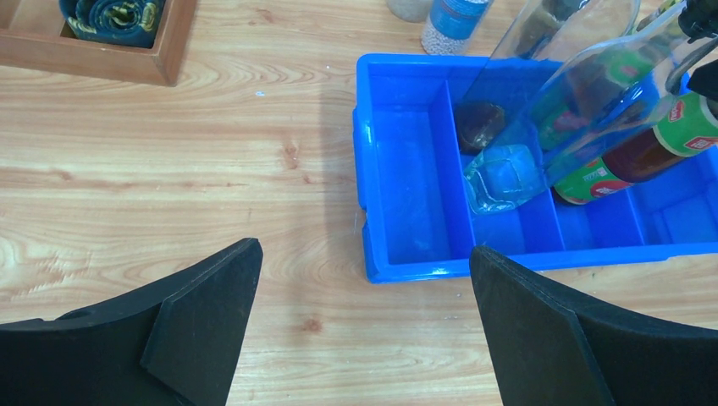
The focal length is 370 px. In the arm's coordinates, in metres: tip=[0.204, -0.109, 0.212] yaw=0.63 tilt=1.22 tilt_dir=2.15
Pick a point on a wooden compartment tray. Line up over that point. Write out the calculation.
Wooden compartment tray: at (41, 46)
Going straight down, the gripper lands at: (333, 300)
Gap right in the image ≈ -0.283 m
Gap up in the image ≈ 0.213 m
Image right, in the arm's axes = (cos(yaw), sin(yaw)) = (cos(0.63), sin(0.63)) = (0.808, 0.589)
Image up, in the arm's axes = (-sin(yaw), cos(yaw)) = (-0.589, 0.808)
Move = gap right · image right + gap up · image up = -0.283 · (0.808, 0.589) + 0.213 · (-0.589, 0.808) = (-0.354, 0.005) m
New position = tip + move = (0.204, -0.109) + (-0.354, 0.005) = (-0.150, -0.104) m
Distance to move = √((-0.354)² + 0.005²) = 0.354 m
Already lined up (within 0.02 m)? 0.354 ≥ 0.02, so no
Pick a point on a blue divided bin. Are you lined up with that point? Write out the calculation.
Blue divided bin: at (651, 223)
Going straight down, the gripper lands at: (333, 300)
Gap right in the image ≈ 0.350 m
Gap up in the image ≈ 0.094 m
Image right, in the arm's axes = (cos(yaw), sin(yaw)) = (cos(0.63), sin(0.63)) = (0.808, 0.589)
Image up, in the arm's axes = (-sin(yaw), cos(yaw)) = (-0.589, 0.808)
Move = gap right · image right + gap up · image up = 0.350 · (0.808, 0.589) + 0.094 · (-0.589, 0.808) = (0.227, 0.282) m
New position = tip + move = (0.204, -0.109) + (0.227, 0.282) = (0.431, 0.173) m
Distance to move = √(0.227² + 0.282²) = 0.362 m
Lined up (within 0.02 m)? 0.362 ≥ 0.02, so no
